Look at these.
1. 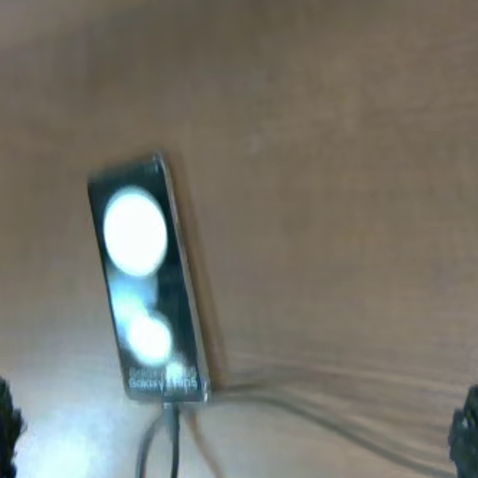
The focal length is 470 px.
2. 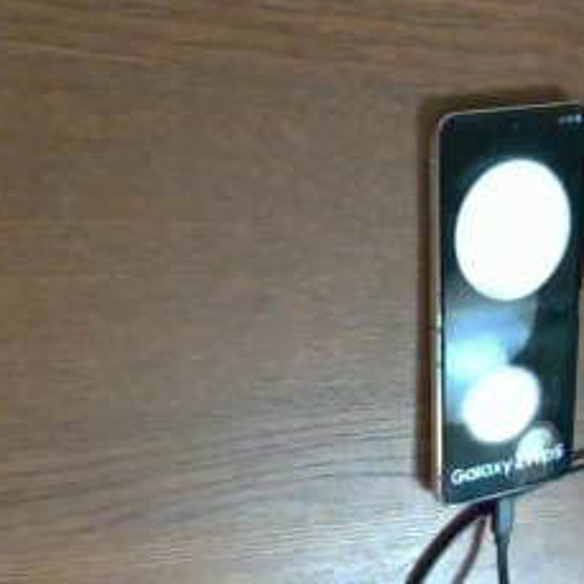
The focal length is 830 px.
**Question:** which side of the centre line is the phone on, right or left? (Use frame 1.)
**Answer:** left

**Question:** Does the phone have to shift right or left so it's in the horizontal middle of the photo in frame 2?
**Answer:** left

